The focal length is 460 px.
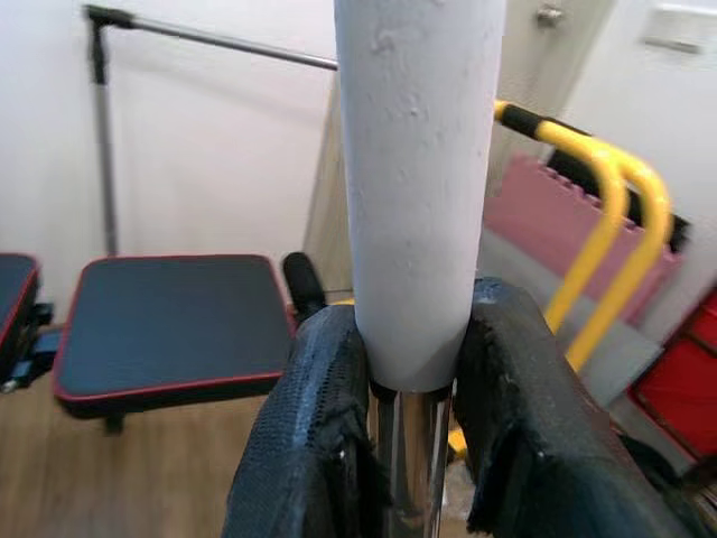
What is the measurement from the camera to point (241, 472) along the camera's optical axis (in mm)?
65

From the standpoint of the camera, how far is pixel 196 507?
853 mm

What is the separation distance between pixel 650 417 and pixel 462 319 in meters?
1.139

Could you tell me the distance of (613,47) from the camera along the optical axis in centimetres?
110.5

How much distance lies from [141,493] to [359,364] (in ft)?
3.201

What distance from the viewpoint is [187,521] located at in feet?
2.741

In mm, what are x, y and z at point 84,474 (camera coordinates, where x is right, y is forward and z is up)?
(-531, 869, -406)

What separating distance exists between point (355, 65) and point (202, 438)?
3.373ft

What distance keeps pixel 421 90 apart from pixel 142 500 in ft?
3.307

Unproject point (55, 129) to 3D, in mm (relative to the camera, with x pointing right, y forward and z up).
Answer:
(-555, 821, 245)

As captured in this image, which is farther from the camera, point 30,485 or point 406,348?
point 30,485

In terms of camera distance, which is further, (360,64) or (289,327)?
(289,327)

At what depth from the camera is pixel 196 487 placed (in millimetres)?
878

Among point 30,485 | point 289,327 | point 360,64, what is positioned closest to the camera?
point 360,64

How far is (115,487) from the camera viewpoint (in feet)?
2.821

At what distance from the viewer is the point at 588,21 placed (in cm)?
116.2

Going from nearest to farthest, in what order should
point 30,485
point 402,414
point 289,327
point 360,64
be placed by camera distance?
1. point 360,64
2. point 402,414
3. point 289,327
4. point 30,485

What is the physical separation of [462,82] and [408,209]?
0.061ft

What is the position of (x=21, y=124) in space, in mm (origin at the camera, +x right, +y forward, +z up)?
(-599, 799, 247)

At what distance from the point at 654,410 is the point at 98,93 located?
1244mm

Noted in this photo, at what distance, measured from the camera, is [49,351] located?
0.558 meters

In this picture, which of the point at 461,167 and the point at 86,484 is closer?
the point at 461,167

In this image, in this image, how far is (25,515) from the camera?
32.13 inches
